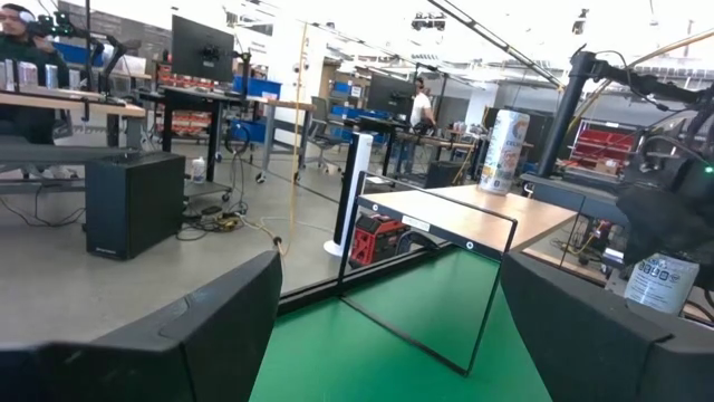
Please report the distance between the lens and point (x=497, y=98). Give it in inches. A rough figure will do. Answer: 152 in
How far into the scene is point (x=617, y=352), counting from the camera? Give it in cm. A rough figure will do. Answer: 7 cm
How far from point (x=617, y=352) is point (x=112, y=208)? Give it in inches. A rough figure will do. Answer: 76 in
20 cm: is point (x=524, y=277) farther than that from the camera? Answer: no
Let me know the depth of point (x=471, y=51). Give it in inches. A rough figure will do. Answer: 150 in
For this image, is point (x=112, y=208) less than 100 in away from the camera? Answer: yes
